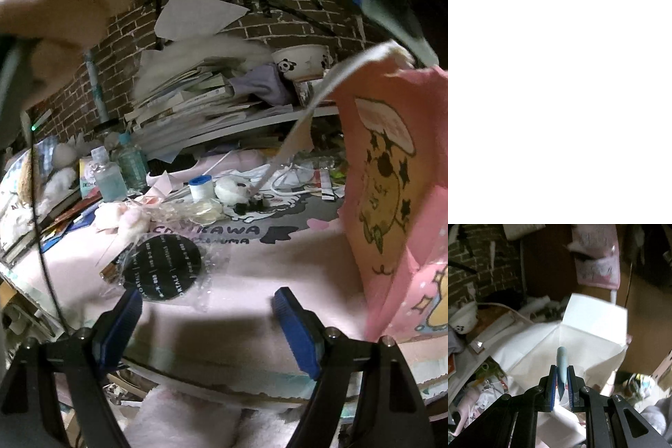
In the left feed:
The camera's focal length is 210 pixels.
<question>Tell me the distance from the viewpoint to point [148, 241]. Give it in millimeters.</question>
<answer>178 mm</answer>
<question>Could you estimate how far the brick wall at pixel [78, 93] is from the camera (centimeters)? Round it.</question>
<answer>66 cm</answer>
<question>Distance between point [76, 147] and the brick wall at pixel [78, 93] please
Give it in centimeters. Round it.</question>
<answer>53 cm</answer>
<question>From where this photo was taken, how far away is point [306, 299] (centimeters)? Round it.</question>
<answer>12 cm</answer>
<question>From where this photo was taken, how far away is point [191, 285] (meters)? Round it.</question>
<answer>0.14 m</answer>
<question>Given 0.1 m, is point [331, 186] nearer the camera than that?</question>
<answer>nope</answer>
